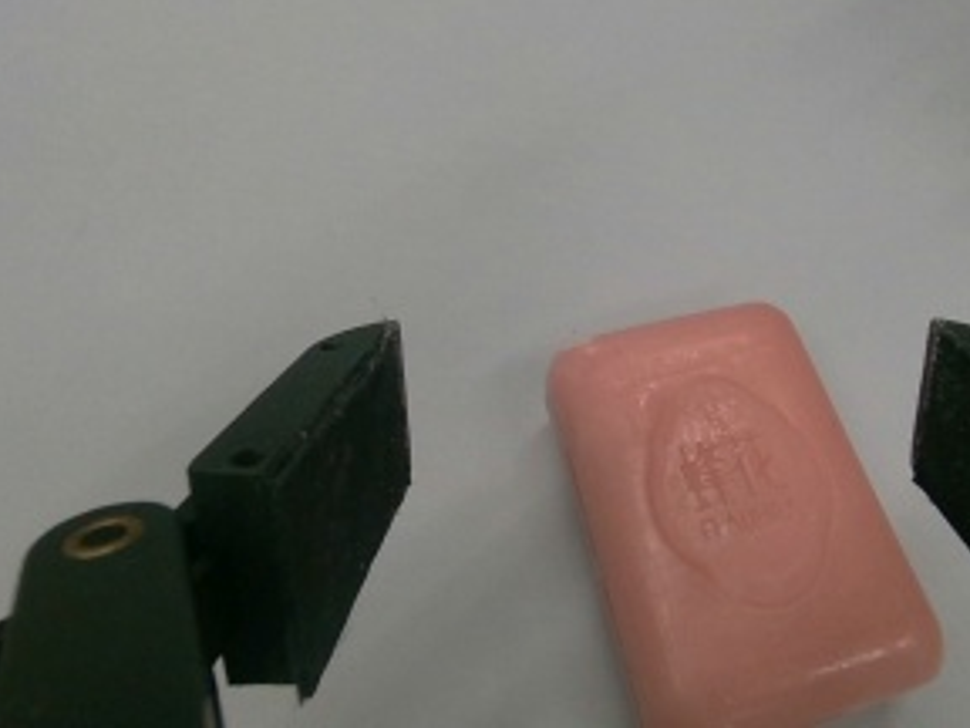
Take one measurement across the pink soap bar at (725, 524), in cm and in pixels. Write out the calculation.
Physical size ≈ 5.1 cm
Opposite edges: (598, 563), (865, 483)
Apparent size = sqrt((865 - 598)^2 + (563 - 483)^2) = 279 px
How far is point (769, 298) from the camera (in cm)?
18.6
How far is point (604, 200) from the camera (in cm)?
20.1
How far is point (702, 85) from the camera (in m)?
0.226
